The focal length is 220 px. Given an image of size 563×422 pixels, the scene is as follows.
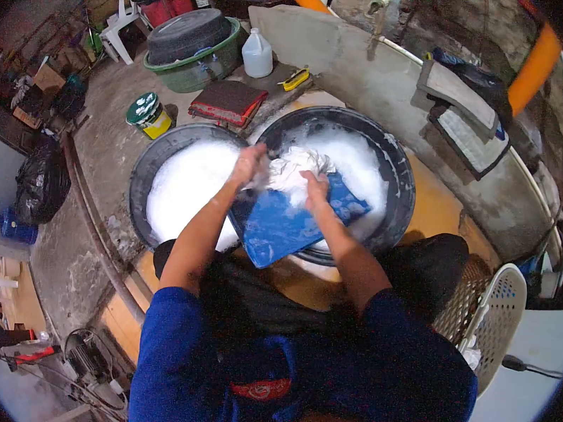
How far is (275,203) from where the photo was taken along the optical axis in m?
0.569

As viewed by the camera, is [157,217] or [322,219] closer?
[322,219]

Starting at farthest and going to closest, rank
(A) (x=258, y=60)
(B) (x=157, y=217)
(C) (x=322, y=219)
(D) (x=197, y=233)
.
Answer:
(A) (x=258, y=60), (B) (x=157, y=217), (C) (x=322, y=219), (D) (x=197, y=233)

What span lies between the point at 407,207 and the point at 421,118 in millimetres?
397

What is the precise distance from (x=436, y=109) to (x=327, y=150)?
45.7cm

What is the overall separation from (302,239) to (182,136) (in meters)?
0.589

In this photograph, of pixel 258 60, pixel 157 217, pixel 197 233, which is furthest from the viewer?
pixel 258 60

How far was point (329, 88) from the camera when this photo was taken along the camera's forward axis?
2.994ft

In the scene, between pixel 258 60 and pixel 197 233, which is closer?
pixel 197 233

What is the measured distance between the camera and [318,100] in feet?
3.024

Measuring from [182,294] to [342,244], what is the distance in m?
0.315

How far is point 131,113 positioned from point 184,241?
2.702ft

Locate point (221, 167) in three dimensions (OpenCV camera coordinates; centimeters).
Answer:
(-21.2, -15.6, 74.0)

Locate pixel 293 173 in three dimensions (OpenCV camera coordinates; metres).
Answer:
(0.033, -0.102, 0.581)

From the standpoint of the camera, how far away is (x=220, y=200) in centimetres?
40.9

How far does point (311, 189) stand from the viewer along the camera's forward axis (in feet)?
1.784

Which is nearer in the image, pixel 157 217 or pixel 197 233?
pixel 197 233

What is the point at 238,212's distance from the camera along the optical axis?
0.514 metres

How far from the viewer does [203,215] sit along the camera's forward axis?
362 millimetres

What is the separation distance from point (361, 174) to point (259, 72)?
2.248 feet

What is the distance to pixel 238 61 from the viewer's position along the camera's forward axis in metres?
0.879

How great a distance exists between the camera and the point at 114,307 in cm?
73.1

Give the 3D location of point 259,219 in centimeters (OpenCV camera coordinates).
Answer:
(-5.4, 2.1, 52.8)
